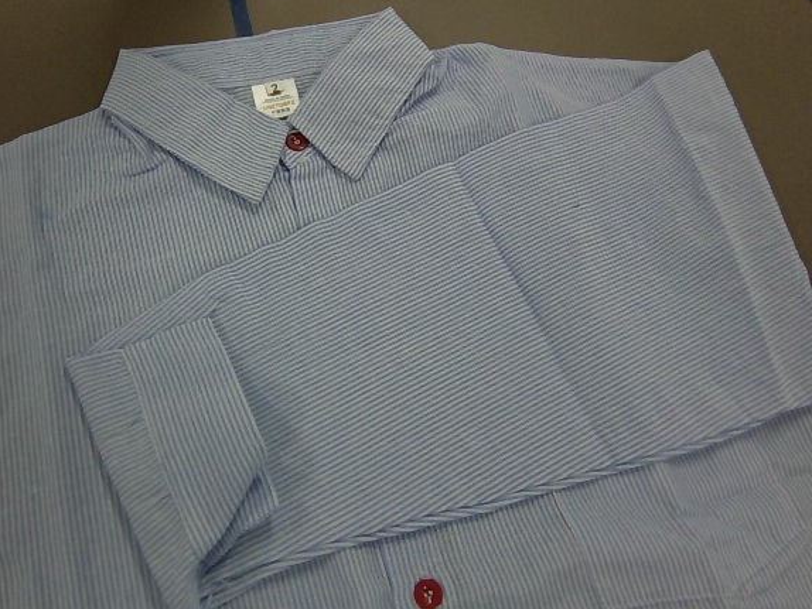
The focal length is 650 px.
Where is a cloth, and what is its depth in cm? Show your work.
Location: (508, 331)
Endpoints: (121, 500), (779, 219)
Size in the image = √((779 − 121)² + (500 − 219)²) = 715 px
Actual size ≈ 37.5 cm
Depth = focal length × actual size / size in the image = 650 × 37.5 / 715 = 34.1 cm
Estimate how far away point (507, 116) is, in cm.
38.8
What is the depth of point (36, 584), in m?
0.27
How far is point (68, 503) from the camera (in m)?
0.28
